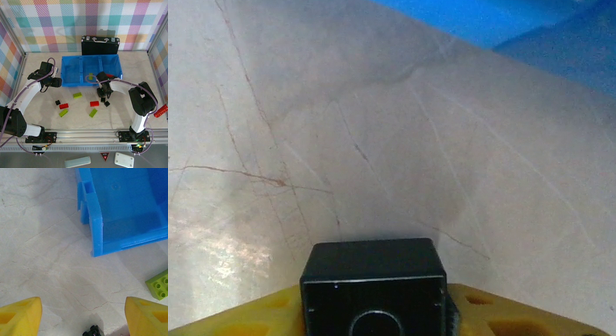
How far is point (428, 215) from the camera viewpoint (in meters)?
0.10

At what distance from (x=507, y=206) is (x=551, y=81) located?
0.112 ft

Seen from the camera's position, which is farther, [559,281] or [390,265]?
[559,281]

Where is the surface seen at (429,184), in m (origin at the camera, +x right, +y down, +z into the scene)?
(0.010, 0.005, 0.094)

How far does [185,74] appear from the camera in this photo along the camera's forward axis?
8.5 centimetres

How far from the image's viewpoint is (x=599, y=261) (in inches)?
3.97

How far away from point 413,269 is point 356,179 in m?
0.03

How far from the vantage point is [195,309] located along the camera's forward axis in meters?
0.10

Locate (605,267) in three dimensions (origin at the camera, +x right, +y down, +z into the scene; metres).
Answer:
(0.061, 0.029, 0.101)

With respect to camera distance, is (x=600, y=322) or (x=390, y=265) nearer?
(x=390, y=265)

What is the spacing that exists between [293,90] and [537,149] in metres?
0.07

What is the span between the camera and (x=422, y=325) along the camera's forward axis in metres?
0.08

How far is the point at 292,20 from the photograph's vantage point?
0.08m

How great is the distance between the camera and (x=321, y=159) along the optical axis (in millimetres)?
91

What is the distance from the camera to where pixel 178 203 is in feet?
0.30

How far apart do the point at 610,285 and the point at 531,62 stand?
0.225 feet

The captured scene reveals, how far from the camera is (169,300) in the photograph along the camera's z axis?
9.8 centimetres

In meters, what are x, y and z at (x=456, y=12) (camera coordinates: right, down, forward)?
(0.016, -0.038, 0.085)

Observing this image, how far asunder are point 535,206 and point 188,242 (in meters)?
0.10

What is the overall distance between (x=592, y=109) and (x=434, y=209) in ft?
0.16
